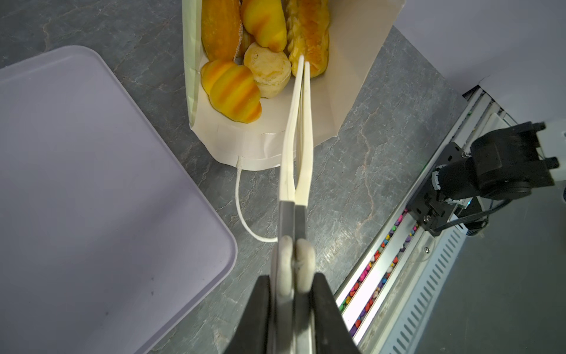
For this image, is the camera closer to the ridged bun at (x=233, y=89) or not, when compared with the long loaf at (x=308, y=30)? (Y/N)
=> Y
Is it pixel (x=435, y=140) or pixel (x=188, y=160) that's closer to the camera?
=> pixel (x=188, y=160)
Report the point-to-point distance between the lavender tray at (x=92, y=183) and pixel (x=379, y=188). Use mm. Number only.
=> 425
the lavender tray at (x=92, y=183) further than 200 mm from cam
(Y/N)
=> Y
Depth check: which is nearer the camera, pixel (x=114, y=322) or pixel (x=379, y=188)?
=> pixel (x=114, y=322)
